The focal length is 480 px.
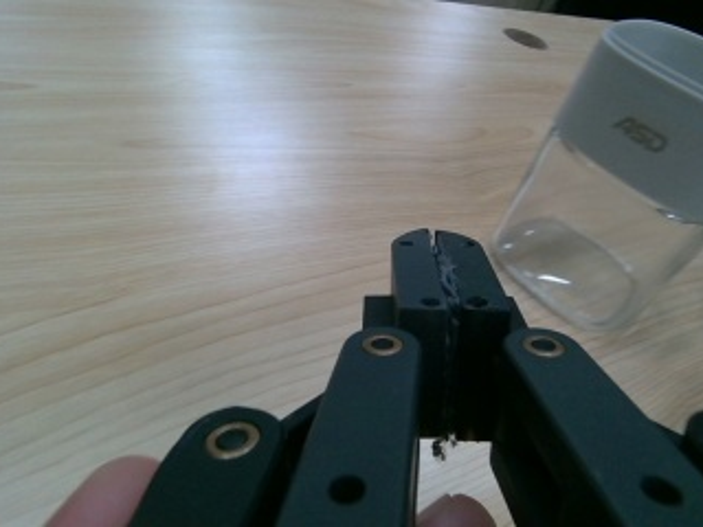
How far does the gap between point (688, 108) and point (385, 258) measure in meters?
0.12

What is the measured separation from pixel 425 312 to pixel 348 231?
0.444 feet

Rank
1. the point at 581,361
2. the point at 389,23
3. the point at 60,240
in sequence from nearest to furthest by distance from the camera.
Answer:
the point at 581,361
the point at 60,240
the point at 389,23

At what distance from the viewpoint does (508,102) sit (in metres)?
0.36

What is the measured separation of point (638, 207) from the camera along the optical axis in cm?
16.7

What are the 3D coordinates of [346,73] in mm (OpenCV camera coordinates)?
(-3, -130, 328)

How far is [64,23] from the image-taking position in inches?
11.47

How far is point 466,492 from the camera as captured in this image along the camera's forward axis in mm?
141

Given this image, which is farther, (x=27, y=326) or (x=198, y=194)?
(x=198, y=194)

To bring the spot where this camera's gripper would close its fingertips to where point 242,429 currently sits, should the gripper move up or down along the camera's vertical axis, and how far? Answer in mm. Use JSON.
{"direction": "down", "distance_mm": 20}

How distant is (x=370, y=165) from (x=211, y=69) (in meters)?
0.12

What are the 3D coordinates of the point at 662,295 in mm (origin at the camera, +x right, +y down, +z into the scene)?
(157, 16, 230)

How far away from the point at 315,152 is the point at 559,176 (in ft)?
0.41

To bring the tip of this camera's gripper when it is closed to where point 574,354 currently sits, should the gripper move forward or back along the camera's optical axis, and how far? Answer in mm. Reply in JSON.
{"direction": "back", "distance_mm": 40}

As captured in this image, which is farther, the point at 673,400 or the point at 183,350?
the point at 673,400

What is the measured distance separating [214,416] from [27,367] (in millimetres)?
111

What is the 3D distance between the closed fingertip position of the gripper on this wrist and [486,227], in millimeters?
139

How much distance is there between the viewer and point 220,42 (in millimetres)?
319

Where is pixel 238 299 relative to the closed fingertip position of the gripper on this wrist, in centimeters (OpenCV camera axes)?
(-5.9, 1.1, 6.7)

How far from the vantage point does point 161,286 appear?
0.573 ft

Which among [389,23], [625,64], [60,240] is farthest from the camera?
[389,23]

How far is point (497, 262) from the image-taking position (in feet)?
0.73

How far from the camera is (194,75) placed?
28.2cm

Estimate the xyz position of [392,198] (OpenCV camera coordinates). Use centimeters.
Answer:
(2.1, -3.3, 23.9)

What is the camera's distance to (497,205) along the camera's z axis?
10.05 inches

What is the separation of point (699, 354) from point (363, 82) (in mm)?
252

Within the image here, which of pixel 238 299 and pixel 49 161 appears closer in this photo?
pixel 238 299
